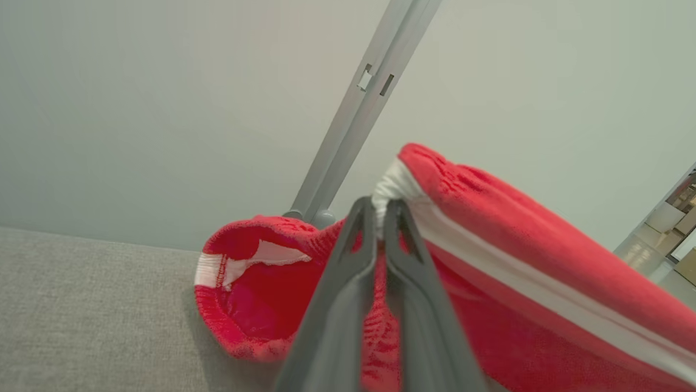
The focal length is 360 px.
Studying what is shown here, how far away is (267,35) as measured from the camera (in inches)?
17.43

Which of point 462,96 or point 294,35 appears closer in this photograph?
point 294,35

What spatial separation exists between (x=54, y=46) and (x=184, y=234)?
0.287 metres

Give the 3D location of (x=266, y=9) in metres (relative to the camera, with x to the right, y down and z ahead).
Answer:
(-0.097, -0.222, 0.427)

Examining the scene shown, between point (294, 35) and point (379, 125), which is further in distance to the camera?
point (379, 125)

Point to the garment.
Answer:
[545,266]

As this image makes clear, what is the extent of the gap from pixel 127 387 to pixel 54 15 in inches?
15.48

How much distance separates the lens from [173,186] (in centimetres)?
51.4

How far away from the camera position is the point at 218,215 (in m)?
0.562

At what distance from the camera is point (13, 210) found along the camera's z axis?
46.4cm

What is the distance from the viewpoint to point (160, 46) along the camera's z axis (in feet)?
1.365

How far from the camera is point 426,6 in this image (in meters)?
0.486

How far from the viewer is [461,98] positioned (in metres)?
0.589

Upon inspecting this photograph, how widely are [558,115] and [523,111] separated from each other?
0.090 meters

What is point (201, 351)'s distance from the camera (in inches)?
8.22

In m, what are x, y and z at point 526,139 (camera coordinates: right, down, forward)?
(0.347, -0.111, 0.680)

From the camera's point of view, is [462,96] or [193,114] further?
[462,96]

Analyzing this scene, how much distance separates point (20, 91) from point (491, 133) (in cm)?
67.2
